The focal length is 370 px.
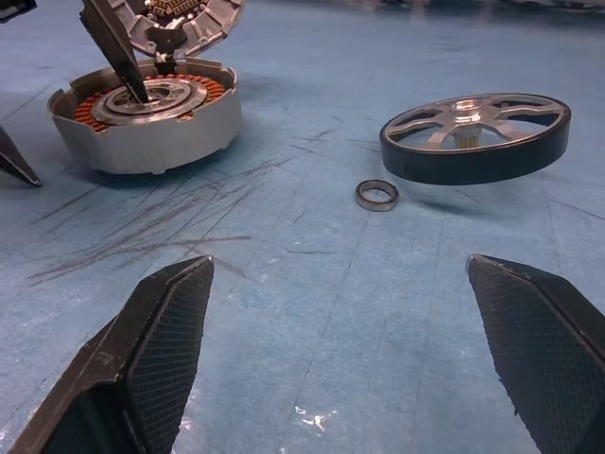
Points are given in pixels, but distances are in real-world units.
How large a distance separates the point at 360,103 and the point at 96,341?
0.824 feet

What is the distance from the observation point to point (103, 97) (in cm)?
21.1

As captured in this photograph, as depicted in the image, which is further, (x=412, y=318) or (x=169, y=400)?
(x=412, y=318)

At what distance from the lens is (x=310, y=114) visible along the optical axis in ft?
0.850

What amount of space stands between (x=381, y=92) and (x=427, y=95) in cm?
3.6

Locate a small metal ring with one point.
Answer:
[377, 196]

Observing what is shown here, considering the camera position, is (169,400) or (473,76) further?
(473,76)

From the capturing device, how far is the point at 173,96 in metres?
0.205

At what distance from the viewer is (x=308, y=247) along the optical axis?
0.162 m

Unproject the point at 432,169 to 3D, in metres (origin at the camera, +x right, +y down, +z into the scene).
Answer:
(0.061, -0.026, 0.169)

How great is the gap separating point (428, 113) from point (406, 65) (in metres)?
0.150

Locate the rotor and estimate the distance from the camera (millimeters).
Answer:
(475, 137), 185 millimeters

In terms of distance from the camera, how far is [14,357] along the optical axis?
4.82 inches

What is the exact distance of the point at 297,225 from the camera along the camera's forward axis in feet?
0.565

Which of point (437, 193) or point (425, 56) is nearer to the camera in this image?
point (437, 193)

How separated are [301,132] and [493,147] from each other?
11.9 centimetres

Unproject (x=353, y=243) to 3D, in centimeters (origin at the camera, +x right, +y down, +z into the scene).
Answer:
(2.4, 0.7, 16.4)

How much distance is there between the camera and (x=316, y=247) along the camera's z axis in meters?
0.162

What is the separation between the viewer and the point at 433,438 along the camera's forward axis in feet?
0.347
